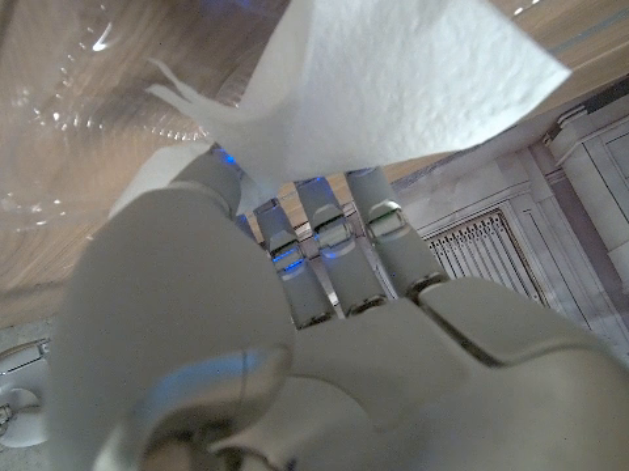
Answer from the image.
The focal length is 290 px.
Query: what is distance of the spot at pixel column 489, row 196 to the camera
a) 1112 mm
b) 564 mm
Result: b
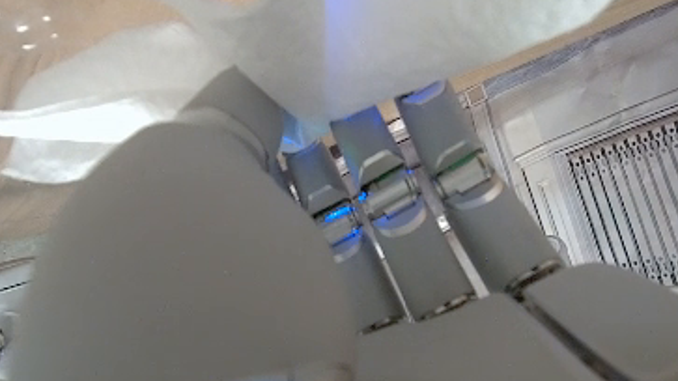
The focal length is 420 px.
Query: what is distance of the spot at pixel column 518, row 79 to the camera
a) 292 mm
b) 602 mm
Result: b
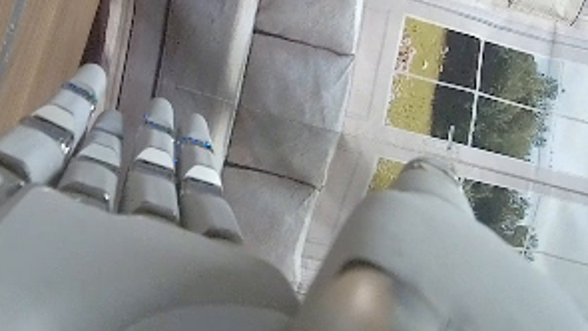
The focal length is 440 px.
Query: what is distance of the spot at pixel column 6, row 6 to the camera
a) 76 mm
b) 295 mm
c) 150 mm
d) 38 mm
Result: b
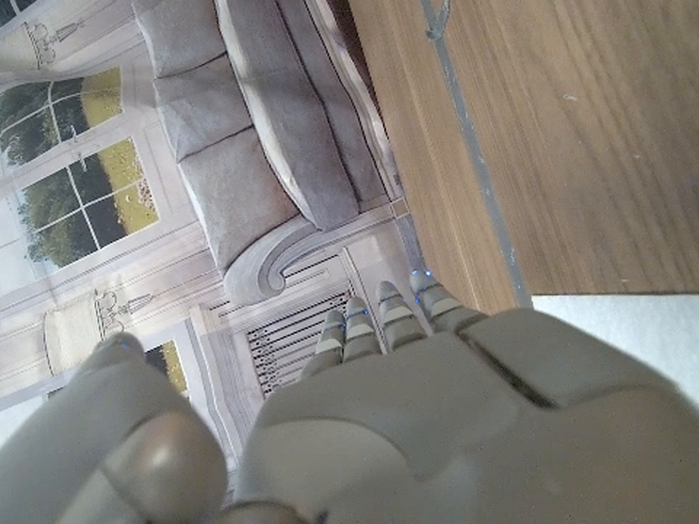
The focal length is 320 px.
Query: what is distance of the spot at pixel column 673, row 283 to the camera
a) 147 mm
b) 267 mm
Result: a
